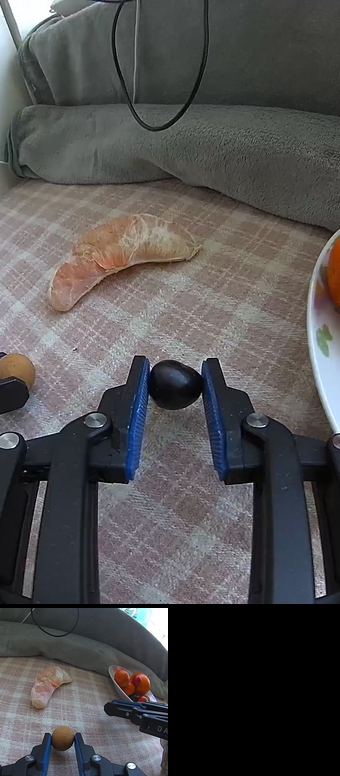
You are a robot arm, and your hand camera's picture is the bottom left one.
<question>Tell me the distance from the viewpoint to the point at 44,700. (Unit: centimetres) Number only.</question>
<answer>15.4</answer>
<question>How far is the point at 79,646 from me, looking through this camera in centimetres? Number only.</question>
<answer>25.6</answer>
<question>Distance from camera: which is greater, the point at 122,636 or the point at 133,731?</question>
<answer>point at 122,636</answer>
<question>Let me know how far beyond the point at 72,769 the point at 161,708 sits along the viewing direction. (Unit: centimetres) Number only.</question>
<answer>4.5</answer>
